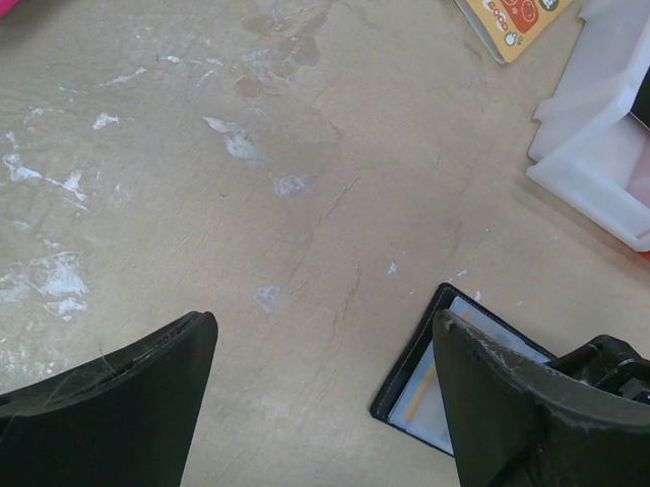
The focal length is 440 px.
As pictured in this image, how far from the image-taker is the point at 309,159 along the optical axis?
0.274 m

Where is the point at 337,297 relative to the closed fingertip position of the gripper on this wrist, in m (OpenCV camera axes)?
(0.009, 0.009, 0.134)

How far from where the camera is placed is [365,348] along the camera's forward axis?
288mm

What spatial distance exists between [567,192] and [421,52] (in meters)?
0.138

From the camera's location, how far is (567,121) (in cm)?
27.7

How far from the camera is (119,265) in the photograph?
9.73 inches

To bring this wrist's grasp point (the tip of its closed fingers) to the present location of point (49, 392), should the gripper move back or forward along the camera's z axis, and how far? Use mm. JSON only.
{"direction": "back", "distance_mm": 69}

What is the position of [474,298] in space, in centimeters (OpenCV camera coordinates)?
(10.8, 4.0, 31.0)

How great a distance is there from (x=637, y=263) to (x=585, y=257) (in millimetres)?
57

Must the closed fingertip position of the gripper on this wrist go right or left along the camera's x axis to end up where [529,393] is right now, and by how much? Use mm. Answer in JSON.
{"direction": "right", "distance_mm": 38}

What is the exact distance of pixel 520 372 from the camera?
88 mm

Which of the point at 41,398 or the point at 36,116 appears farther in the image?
the point at 36,116

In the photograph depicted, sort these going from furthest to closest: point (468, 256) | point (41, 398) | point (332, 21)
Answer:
1. point (468, 256)
2. point (332, 21)
3. point (41, 398)

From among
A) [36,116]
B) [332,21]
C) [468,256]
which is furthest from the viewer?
[468,256]

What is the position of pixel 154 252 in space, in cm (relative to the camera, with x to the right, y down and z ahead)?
(-9.6, 0.5, 25.2)

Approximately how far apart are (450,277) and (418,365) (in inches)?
2.56

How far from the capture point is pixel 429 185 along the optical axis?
0.297 m

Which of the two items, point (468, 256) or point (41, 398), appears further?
point (468, 256)

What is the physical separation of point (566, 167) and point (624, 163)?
0.347ft

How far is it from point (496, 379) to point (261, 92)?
0.225m

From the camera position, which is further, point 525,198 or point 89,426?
point 525,198

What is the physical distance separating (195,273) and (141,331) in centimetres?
4.4

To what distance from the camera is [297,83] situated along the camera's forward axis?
270mm

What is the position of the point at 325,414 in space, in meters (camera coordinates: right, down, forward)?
(0.001, 0.111, 0.282)

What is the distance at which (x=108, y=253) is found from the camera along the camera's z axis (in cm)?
24.5

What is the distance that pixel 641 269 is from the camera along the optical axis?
13.91 inches

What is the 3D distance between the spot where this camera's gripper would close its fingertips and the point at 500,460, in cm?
7.4
